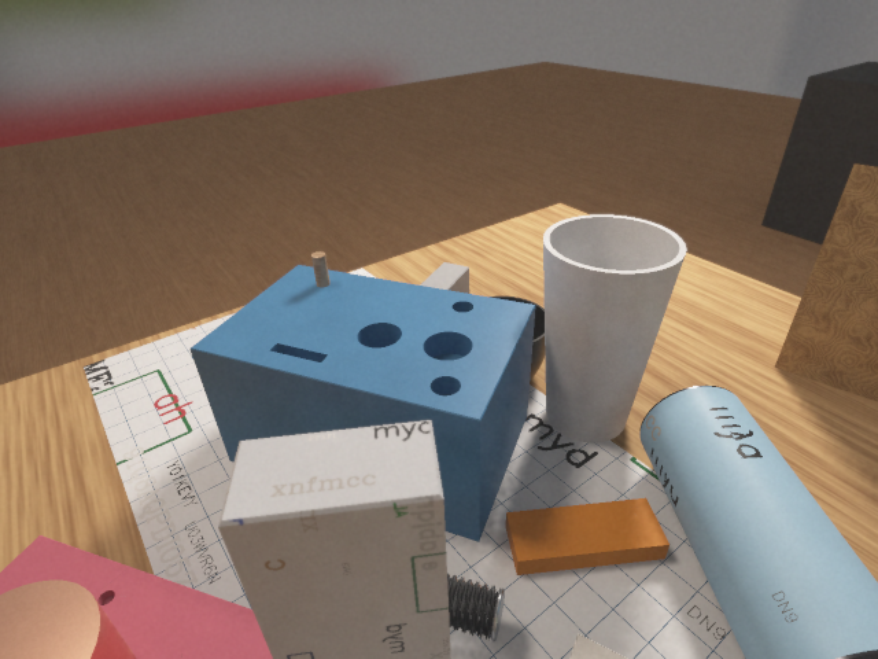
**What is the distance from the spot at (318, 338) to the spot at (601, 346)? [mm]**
139 mm

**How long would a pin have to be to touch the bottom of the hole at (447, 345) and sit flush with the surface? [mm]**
14 mm

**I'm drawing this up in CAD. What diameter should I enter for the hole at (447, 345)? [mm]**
24 mm

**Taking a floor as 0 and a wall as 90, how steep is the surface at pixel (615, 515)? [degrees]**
0 deg

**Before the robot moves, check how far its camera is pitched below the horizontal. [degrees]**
34 deg

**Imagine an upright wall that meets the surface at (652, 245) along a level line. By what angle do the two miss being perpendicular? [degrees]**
85 deg

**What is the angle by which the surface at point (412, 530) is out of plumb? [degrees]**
0 deg

